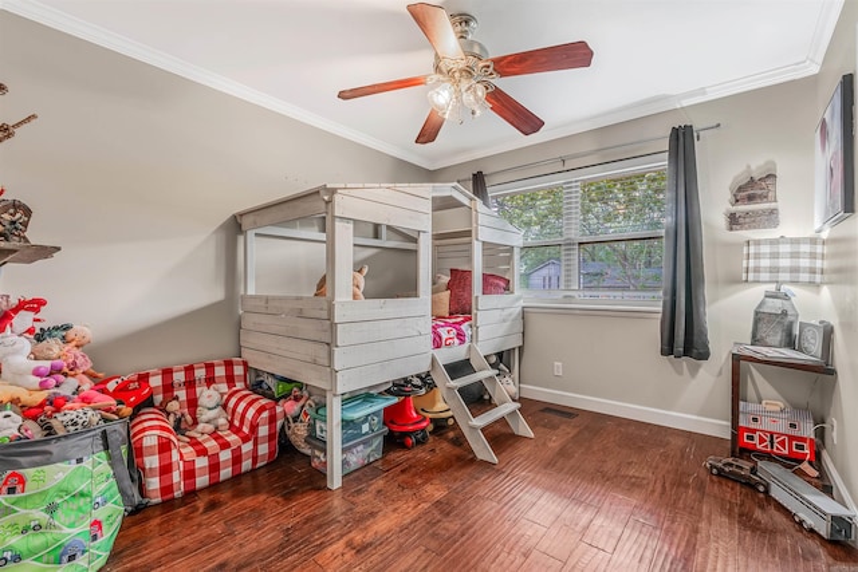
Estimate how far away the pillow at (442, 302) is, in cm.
339.3
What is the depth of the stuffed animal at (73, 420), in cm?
158.7
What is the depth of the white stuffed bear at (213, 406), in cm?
234.0
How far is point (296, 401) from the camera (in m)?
2.42
